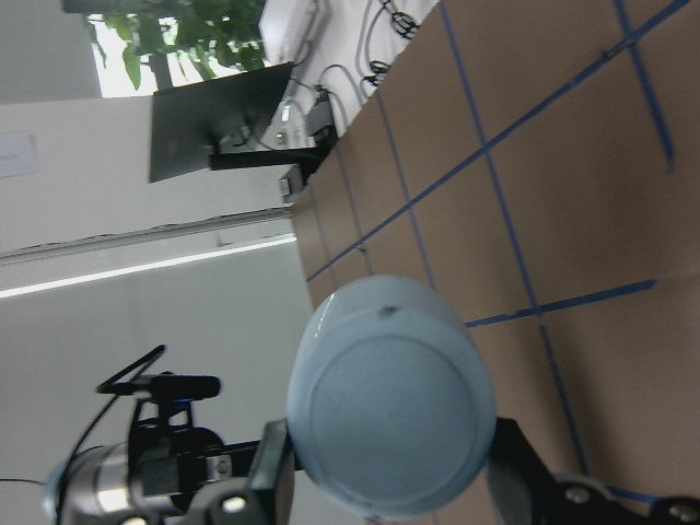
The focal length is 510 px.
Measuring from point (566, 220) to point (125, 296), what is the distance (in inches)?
81.08

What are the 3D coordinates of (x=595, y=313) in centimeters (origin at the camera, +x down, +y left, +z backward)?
(5.8, -27.8, -58.2)

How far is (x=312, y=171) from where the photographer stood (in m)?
1.245

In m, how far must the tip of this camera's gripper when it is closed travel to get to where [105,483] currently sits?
0.375

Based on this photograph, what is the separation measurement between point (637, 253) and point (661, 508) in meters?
0.484

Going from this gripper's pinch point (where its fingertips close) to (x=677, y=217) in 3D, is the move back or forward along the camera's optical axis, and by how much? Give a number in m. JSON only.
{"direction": "forward", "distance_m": 0.320}

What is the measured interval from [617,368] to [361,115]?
61.9cm

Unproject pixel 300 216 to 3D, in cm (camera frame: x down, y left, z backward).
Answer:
(-12.1, 13.6, -132.4)

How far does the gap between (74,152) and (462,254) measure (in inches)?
88.44

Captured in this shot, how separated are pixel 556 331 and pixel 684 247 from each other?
197 mm

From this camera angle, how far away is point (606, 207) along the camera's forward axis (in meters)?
0.544

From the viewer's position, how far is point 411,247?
0.892 m

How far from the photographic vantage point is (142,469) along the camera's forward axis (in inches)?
16.31

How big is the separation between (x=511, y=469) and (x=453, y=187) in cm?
66.2

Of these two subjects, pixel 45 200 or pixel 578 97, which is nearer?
pixel 578 97

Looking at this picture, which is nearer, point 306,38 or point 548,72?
point 548,72

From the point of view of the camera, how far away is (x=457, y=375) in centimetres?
14.8

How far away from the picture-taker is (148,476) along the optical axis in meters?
0.407

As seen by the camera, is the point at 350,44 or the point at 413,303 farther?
the point at 350,44

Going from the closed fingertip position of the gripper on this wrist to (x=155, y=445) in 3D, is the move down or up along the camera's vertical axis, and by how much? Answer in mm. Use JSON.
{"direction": "down", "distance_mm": 99}

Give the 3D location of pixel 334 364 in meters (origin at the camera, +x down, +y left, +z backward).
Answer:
(0.030, 0.005, -0.148)

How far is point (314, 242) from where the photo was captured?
126.7 centimetres

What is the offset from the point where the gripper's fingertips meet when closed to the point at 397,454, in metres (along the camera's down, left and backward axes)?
(0.000, -0.002, 0.007)

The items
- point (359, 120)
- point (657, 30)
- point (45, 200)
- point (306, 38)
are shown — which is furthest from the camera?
point (45, 200)

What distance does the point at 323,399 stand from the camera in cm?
14.9

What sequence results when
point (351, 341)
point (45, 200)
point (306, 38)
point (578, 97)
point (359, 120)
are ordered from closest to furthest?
point (351, 341) → point (578, 97) → point (359, 120) → point (306, 38) → point (45, 200)

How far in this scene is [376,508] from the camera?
0.502 feet
